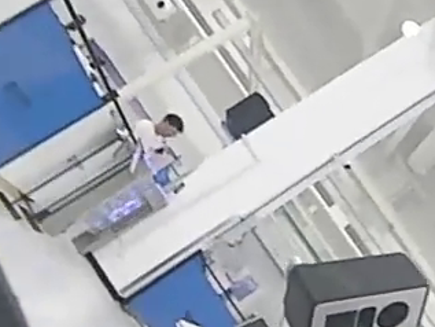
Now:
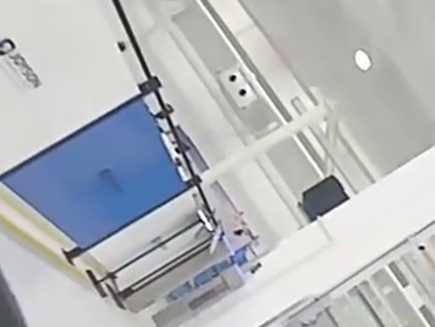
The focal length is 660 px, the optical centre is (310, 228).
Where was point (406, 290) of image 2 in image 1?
[332, 209]
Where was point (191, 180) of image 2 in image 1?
[107, 96]
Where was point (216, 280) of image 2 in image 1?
[138, 201]
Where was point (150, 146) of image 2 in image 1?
[61, 59]
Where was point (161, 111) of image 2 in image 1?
[72, 22]
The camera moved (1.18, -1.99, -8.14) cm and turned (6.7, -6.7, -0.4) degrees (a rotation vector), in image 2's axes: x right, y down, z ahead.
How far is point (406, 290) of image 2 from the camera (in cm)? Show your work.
Match in image 1: (332, 209)
Lens distortion: small
Without the rotation = (332, 209) rotated by (-6.7, 6.7, 0.4) degrees = (410, 287)
Shift in x = 410 - 406 = 4 px, too small to triangulate
Depth by eye ≈ 647.7 cm
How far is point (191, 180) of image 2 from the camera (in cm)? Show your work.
Match in image 1: (107, 96)
Lens distortion: small
Without the rotation = (107, 96) rotated by (-6.7, 6.7, 0.4) degrees = (192, 176)
Shift in y = 176 - 180 = -4 px, too small to triangulate
Depth by eye ≈ 455.1 cm
